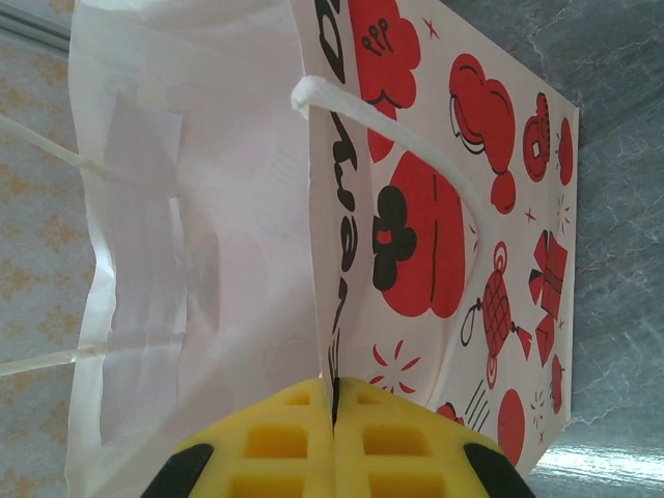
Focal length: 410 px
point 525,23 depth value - 30.0 cm
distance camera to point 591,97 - 27.3 cm
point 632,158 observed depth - 25.8 cm
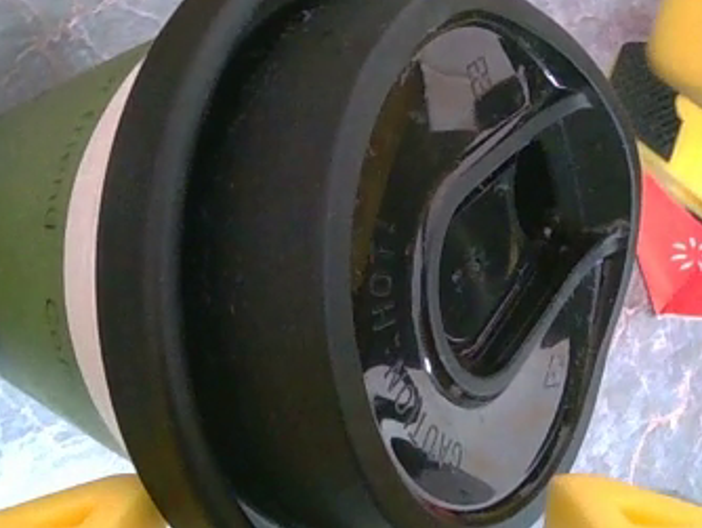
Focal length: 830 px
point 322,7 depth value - 9.7 cm
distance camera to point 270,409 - 8.4 cm
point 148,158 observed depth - 8.1 cm
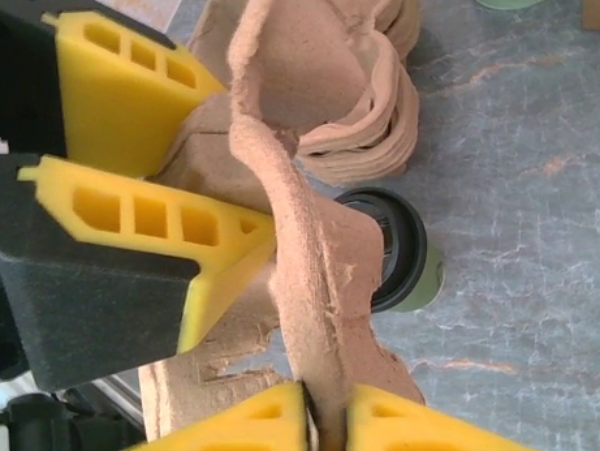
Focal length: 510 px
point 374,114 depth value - 36.7 cm
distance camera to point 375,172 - 41.3 cm
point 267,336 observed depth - 16.8 cm
